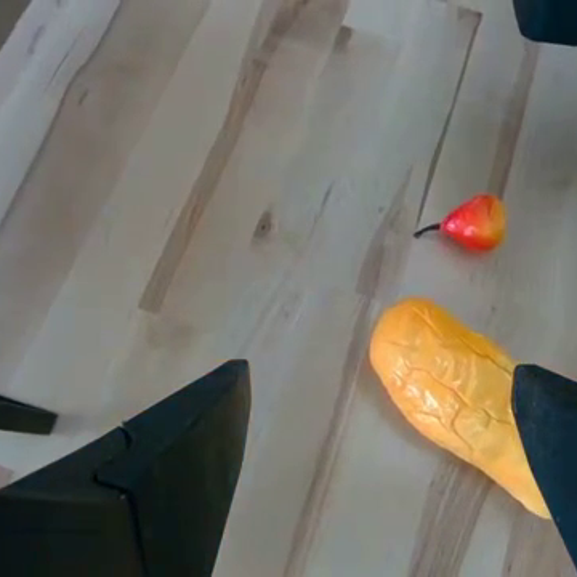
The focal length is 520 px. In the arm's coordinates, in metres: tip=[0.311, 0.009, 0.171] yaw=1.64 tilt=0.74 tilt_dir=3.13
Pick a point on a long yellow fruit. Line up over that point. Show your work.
Long yellow fruit: pixel (444, 369)
Where the gripper would land: (334, 455)
Gap right in the image ~ 0.044 m
Gap up in the image ~ 0.031 m
Image right, in the arm's axes = (cos(yaw), sin(yaw)) = (cos(1.64), sin(1.64)) = (-0.069, 0.998)
Image up, in the arm's axes = (-sin(yaw), cos(yaw)) = (-0.998, -0.069)
Move = gap right * image right + gap up * image up = 0.044 * (-0.069, 0.998) + 0.031 * (-0.998, -0.069) = (-0.034, 0.042) m
New position = tip + move = (0.311, 0.009) + (-0.034, 0.042) = (0.277, 0.051) m
Distance to move = sqrt((-0.034)**2 + 0.042**2) = 0.054 m
Already lined up (within 0.02 m)? 0.054 >= 0.02, so no
